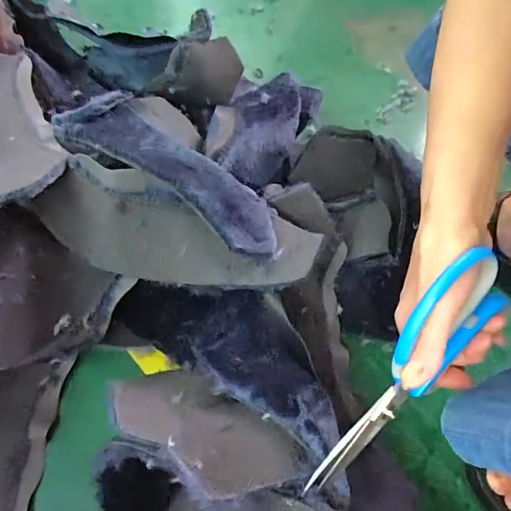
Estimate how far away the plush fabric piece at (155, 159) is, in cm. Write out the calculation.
Opposite edges: (52, 116), (276, 252)
True size ≈ 27.5 cm
Size in pixels = √((276 − 52)² + (252 − 116)²) = 262 px
Focal length ≈ 410 px
Depth = focal length × true size ÷ size in pixels = 410 × 27.5 ÷ 262 = 43.0 cm
